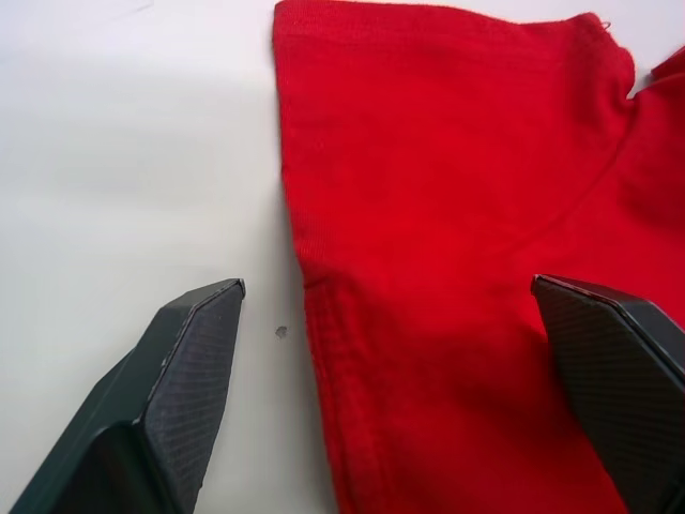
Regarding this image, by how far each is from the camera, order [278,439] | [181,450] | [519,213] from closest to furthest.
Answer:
[181,450]
[278,439]
[519,213]

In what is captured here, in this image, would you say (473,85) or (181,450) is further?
(473,85)

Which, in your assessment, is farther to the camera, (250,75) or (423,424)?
(250,75)

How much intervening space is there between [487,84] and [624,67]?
2.04 inches

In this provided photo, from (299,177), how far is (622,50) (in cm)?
13.1

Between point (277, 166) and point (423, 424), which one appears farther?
point (277, 166)

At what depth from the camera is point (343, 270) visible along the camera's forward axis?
0.325 ft

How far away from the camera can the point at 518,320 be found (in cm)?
9.5

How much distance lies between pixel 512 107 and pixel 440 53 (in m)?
0.031

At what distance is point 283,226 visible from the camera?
0.113 meters

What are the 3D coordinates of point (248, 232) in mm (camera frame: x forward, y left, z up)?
(112, 25, 6)

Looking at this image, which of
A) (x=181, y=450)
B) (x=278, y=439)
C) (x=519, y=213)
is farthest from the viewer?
(x=519, y=213)

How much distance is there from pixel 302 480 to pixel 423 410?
3.0cm

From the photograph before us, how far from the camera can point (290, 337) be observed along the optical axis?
0.329 feet

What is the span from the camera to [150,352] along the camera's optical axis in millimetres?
64

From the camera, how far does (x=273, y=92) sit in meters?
0.134

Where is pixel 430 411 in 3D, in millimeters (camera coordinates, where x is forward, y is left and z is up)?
(83, -17, -31)

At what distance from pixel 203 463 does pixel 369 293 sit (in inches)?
1.72

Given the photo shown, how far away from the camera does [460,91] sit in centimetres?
14.4

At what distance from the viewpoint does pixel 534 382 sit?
90 millimetres

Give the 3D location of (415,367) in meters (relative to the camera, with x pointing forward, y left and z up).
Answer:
(0.085, -0.015, -0.023)

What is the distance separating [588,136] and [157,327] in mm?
145

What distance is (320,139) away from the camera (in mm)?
126
